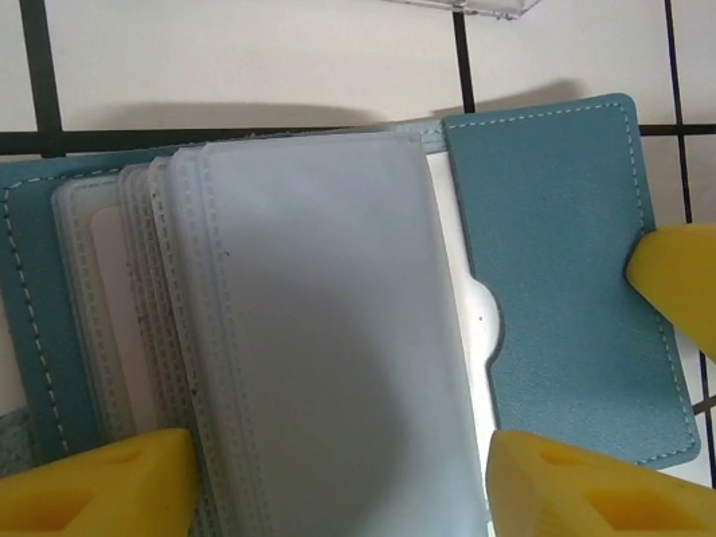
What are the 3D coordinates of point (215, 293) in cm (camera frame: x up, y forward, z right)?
(-0.4, 8.3, -2.3)

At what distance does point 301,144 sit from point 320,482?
60 millimetres

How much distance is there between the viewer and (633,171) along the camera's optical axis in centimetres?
14.8

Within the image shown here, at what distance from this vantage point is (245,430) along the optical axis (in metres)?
0.086

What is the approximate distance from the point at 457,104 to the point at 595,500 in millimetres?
100

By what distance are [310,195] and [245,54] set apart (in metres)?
0.039

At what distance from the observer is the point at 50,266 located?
0.087m

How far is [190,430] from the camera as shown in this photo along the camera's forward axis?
90 millimetres

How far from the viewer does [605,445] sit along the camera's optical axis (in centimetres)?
14.6

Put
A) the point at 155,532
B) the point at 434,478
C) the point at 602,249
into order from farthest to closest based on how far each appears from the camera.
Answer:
the point at 602,249, the point at 434,478, the point at 155,532

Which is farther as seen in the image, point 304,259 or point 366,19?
point 366,19

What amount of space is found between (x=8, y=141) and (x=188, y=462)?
0.063 metres

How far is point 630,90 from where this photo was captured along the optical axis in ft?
0.583

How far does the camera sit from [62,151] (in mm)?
92

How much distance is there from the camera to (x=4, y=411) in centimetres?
8.7

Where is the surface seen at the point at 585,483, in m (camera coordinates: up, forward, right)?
(-0.029, 0.073, 0.031)

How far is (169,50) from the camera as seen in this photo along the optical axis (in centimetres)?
10.1

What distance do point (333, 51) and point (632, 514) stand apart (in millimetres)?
104

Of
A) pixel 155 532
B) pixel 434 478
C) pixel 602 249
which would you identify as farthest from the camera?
pixel 602 249

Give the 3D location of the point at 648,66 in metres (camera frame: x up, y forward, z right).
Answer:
(0.069, 0.183, 0.099)

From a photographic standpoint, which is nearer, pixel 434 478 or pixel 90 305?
pixel 90 305

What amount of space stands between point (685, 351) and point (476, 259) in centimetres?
10.7
